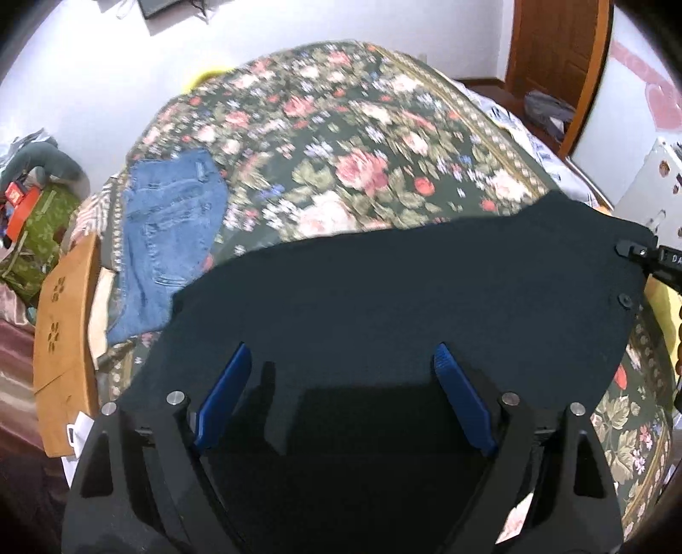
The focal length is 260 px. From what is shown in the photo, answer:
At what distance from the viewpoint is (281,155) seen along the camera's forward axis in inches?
10.19

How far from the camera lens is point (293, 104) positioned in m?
0.40

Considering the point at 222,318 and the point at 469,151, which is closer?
the point at 222,318

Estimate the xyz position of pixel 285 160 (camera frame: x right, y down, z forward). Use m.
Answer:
(-0.061, -0.123, 0.257)

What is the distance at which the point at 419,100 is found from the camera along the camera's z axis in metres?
0.37

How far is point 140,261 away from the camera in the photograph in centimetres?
31.0

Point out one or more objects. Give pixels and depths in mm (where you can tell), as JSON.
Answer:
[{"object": "wooden board", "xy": [64, 341]}, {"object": "floral bedspread", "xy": [341, 141], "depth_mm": 266}, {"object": "wooden door", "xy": [554, 56]}]

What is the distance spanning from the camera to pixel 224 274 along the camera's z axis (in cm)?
19.0

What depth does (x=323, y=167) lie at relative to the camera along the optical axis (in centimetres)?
25.1

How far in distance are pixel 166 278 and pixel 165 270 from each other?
14mm

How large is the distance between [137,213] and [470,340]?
0.47 meters

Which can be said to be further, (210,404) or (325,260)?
(325,260)

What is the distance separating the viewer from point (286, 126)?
293 millimetres

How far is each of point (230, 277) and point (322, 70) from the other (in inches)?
19.27

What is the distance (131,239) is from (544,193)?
2.050ft

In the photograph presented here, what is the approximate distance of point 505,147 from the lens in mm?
314

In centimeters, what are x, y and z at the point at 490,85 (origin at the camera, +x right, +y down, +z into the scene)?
(124.5, -160.2, 150.5)

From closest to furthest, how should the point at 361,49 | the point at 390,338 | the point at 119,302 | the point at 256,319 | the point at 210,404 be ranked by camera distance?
the point at 210,404
the point at 390,338
the point at 256,319
the point at 119,302
the point at 361,49
